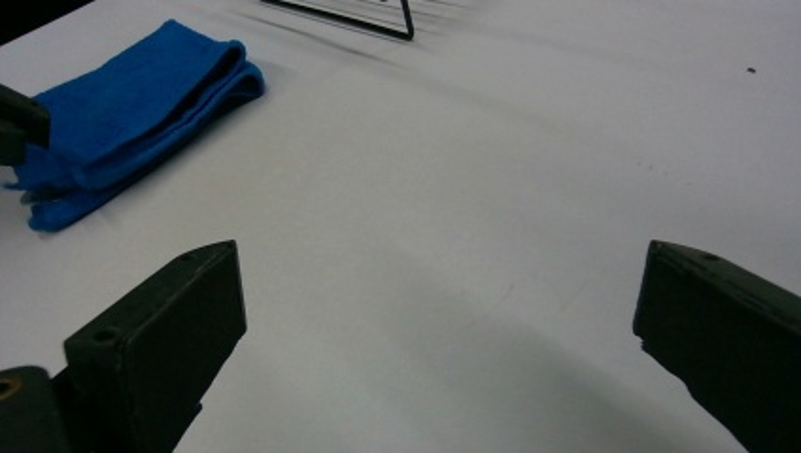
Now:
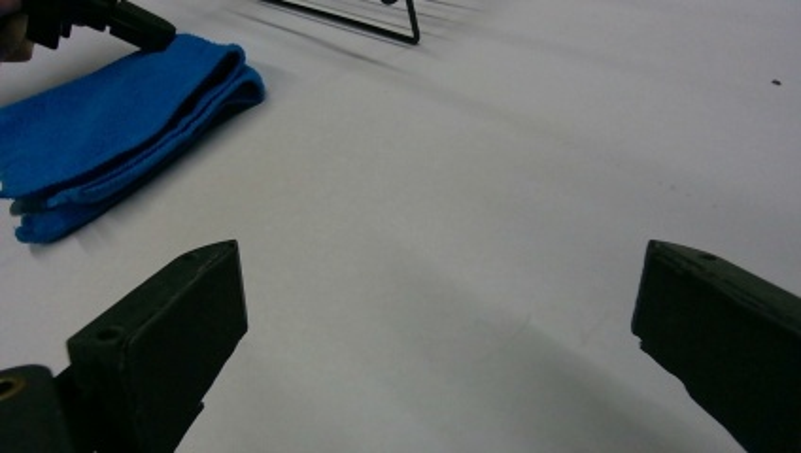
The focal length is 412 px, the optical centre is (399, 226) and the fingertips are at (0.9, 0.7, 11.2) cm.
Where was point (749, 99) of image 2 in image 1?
[727, 86]
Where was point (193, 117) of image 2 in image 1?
[196, 110]
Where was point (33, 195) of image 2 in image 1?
[42, 184]
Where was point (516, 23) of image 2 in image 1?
[508, 20]
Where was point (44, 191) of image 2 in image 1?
[53, 180]
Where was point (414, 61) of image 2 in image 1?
[410, 56]
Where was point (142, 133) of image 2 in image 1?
[146, 124]
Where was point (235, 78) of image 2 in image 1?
[236, 73]
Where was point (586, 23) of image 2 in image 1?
[577, 19]
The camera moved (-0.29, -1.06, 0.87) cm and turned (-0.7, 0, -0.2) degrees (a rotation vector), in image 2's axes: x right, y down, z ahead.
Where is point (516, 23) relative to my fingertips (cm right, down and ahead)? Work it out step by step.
Same point in image 1: (508, 20)
Lens distortion: small
Without the rotation = (508, 20) rotated by (0.7, 0, 0.2) degrees = (509, 14)
Shift in y = 14 - 23 = -9 px, too small to triangulate
Estimated depth: about 25.4 cm
Right of the camera = (x - centre x) * depth / focal length = (516 - 399) * 25.4 / 412 = 7.2 cm
Down from the camera = (y - centre y) * depth / focal length = (23 - 226) * 25.4 / 412 = -12.5 cm
From the fingertips = (right, down, depth) - fingertips = (7.2, -12.5, 25.4) - (0.9, 0.7, 11.2) = (6.3, -13.2, 14.2) cm
Between the fingers? no
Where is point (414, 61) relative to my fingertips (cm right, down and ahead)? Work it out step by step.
Same point in image 1: (410, 56)
Lens distortion: small
Without the rotation = (410, 56) rotated by (0.7, 0, 0.2) degrees = (411, 50)
Shift in y = 50 - 61 = -11 px
Pixels from centre = 50 - 226 = -176 px
Depth = (focal length * move down - pixels from centre * move ahead) / shift = (412 * (-1.06) - (-176) * 0.87) / (-11) = (-436.72 - (-153.12)) / (-11) = -283.6 / (-11) = 25.8 cm
Right of the camera = (x - centre x) * depth / focal length = (414 - 399) * 25.8 / 412 = 0.9 cm
Down from the camera = (y - centre y) * depth / focal length = (61 - 226) * 25.8 / 412 = -10.3 cm
From the fingertips = (right, down, depth) - fingertips = (0.9, -10.3, 25.8) - (0.9, 0.7, 11.2) = (0.0, -11.0, 14.6) cm
Between the fingers? no
